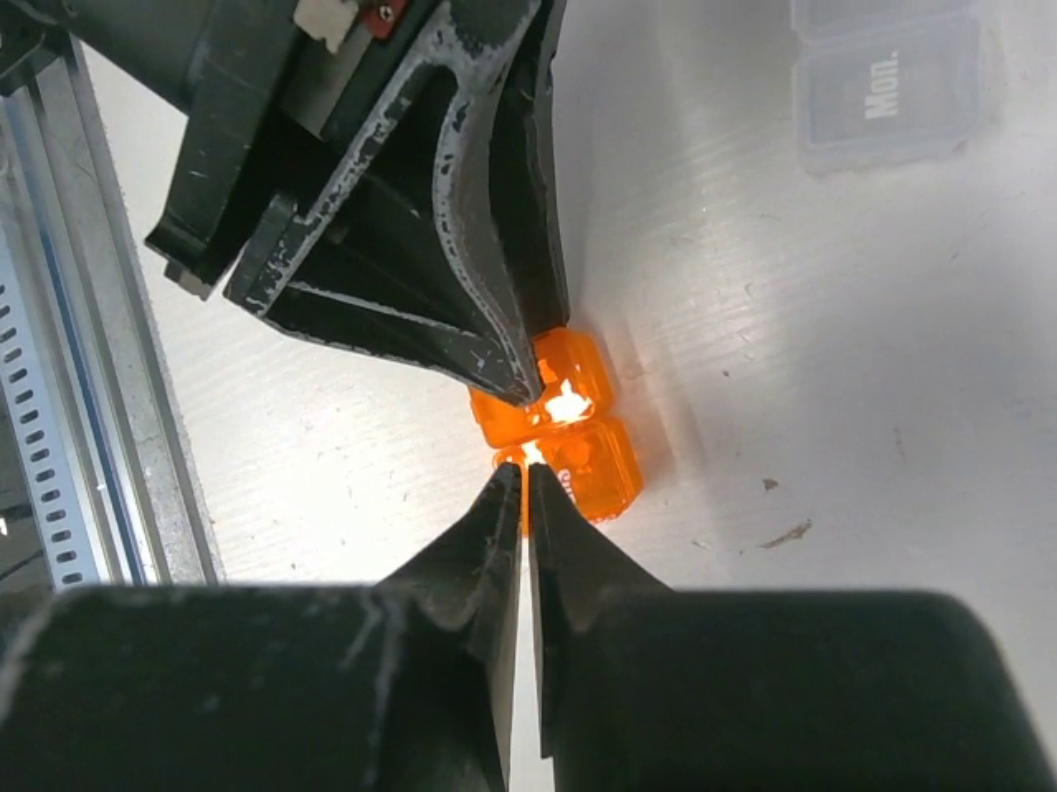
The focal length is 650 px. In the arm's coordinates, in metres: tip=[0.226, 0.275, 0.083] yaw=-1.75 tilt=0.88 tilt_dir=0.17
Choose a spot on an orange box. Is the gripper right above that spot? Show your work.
Orange box: pixel (578, 391)
Spot straight below the gripper: (584, 449)
Gap right in the picture ≈ -0.002 m
Gap up in the picture ≈ 0.018 m
Picture right, in the arm's axes = (cos(yaw), sin(yaw)) = (cos(-1.75), sin(-1.75)) = (-0.178, -0.984)
Picture up, in the arm's axes = (-sin(yaw), cos(yaw)) = (0.984, -0.178)
Move = gap right × picture right + gap up × picture up = -0.002 × (-0.178, -0.984) + 0.018 × (0.984, -0.178) = (0.018, -0.001) m
New position = tip + move = (0.226, 0.275) + (0.018, -0.001) = (0.244, 0.274) m
Distance to move = √(0.018² + (-0.001)²) = 0.018 m
Lined up (within 0.02 m)? 0.018 < 0.02, so yes
